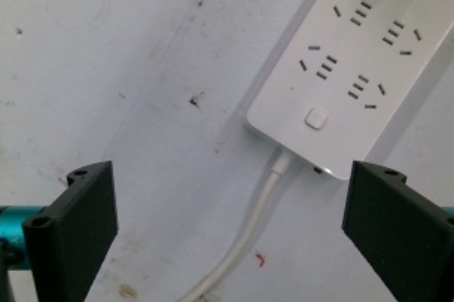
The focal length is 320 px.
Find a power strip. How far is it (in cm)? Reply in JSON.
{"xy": [363, 45], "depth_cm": 21.6}
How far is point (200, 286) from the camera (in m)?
0.258
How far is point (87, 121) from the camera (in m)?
0.261
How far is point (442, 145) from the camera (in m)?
0.242
